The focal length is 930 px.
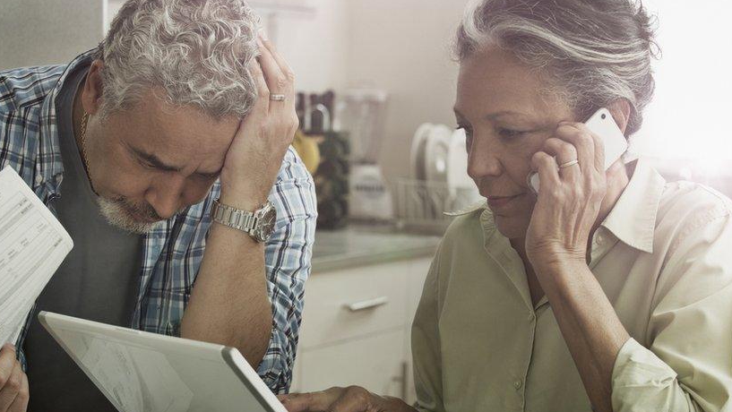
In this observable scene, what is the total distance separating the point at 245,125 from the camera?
1335mm

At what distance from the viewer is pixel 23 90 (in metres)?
1.50

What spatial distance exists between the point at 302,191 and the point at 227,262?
0.80ft

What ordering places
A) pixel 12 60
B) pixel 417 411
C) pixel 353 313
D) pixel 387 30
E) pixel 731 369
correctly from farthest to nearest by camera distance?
pixel 387 30 > pixel 353 313 > pixel 12 60 > pixel 417 411 > pixel 731 369

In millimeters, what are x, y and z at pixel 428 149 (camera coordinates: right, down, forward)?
(207, -188, 3102)

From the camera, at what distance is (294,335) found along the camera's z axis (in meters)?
1.56

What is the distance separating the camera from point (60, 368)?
1.48 meters

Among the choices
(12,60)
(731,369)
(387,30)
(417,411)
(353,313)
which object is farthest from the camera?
(387,30)

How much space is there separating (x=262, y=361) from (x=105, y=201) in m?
0.35

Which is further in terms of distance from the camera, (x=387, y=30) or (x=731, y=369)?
(x=387, y=30)

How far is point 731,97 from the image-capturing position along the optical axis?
280cm

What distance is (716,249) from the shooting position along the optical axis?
1169 millimetres

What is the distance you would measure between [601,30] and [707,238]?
11.7 inches

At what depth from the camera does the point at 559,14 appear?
1227 mm

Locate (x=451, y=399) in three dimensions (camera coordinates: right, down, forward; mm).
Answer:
(127, 288, 1397)

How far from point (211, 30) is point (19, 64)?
2.26ft

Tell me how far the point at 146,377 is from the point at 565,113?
639mm

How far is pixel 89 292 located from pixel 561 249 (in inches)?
29.7

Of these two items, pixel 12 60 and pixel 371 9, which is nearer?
pixel 12 60

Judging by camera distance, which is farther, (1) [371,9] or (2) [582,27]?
(1) [371,9]

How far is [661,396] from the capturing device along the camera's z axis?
3.50 feet

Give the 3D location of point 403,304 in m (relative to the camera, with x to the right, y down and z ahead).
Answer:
(0.12, 0.30, 2.88)

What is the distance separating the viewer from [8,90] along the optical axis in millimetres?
1502
